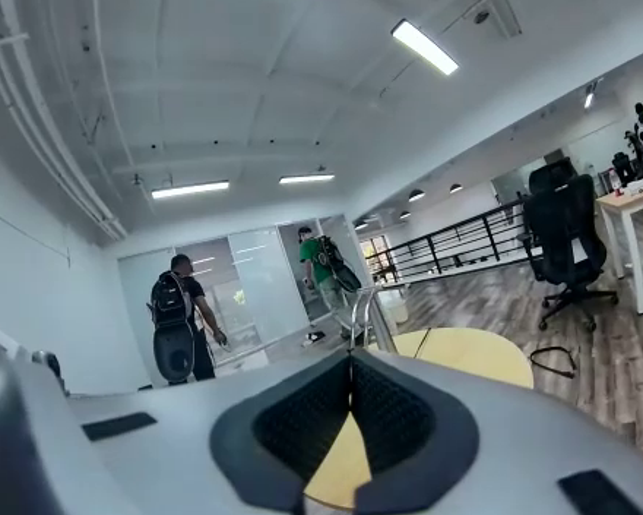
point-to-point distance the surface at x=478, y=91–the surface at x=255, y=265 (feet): 17.7
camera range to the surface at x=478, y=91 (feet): 8.2
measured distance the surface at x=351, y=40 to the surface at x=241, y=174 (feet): 11.4
